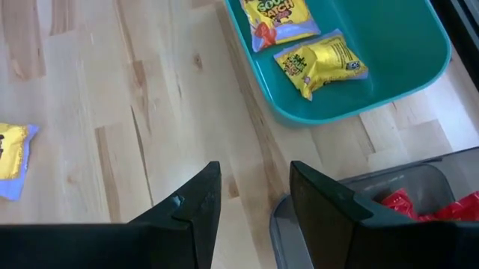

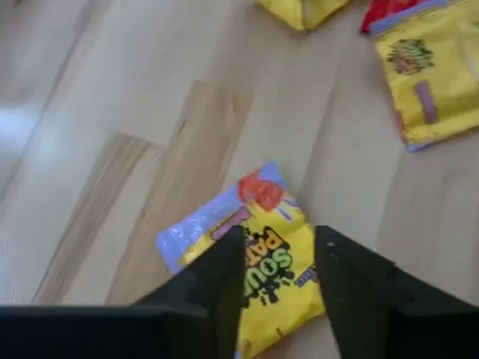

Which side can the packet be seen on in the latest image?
Right
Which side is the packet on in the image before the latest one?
Right
